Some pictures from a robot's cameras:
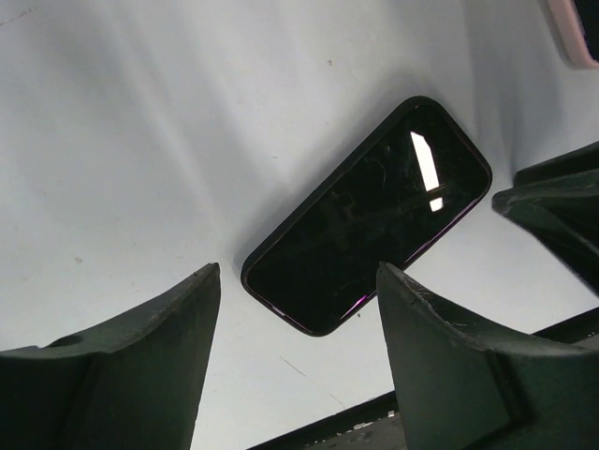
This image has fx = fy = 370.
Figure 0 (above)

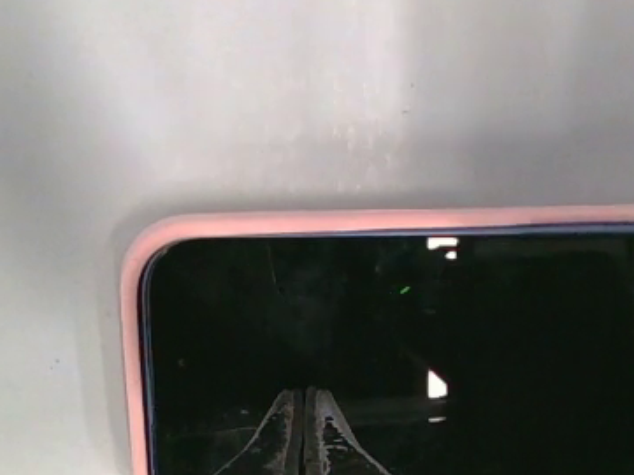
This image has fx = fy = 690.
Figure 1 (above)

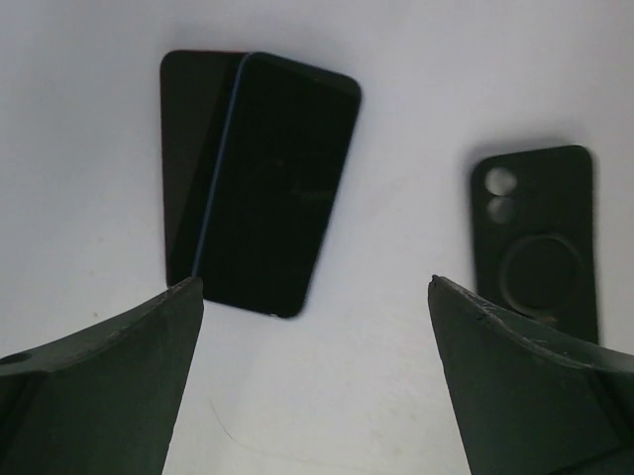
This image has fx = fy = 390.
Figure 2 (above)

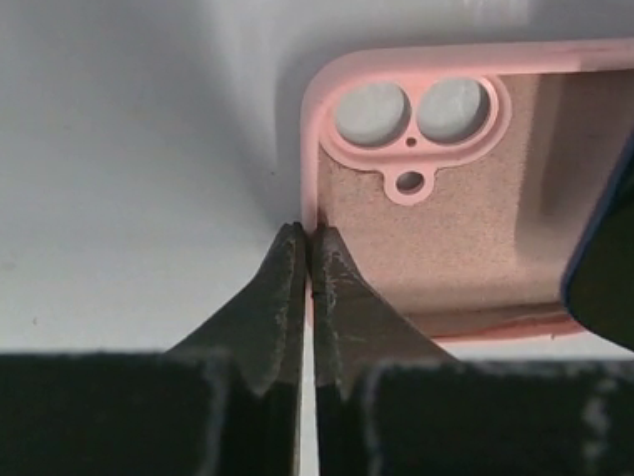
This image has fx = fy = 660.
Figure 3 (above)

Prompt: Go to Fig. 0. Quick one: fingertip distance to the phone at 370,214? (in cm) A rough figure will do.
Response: 8 centimeters

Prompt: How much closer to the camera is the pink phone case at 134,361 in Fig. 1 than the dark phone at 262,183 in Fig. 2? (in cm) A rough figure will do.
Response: 10 centimeters

